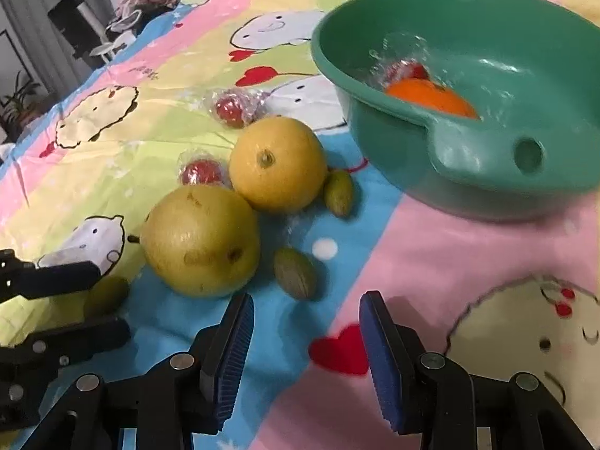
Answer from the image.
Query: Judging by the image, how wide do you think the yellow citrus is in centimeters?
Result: 4.9 cm
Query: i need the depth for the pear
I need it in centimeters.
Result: About 12.8 cm from the camera.
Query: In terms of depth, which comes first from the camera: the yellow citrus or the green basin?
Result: I'd say the green basin.
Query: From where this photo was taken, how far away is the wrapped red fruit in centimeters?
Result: Estimated at 20.3 cm.
